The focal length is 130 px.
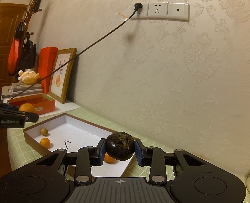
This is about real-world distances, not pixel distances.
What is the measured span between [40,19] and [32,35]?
0.327 metres

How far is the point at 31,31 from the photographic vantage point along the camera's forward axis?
1384mm

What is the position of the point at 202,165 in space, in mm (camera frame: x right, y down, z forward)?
(51, 40, 65)

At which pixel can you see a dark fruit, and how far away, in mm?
(120, 146), 126 mm

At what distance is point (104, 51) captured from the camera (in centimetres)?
61.4

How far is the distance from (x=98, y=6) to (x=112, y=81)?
49.1cm

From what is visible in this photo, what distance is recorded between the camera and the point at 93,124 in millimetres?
455

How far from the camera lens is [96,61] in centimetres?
65.1

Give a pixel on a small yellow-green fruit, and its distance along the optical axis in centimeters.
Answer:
(44,131), 37.0 centimeters

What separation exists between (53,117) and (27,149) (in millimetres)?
172

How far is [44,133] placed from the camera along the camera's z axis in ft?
1.210

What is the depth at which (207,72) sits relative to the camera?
37.2 centimetres

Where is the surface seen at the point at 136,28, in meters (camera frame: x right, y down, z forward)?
(0.052, -0.323, 0.497)

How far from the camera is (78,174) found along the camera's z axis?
0.057m

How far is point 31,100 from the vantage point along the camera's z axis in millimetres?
604

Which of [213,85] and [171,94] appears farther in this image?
[171,94]

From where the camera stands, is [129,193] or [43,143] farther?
[43,143]

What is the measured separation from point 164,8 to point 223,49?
28.1 centimetres

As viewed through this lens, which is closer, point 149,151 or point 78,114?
point 149,151
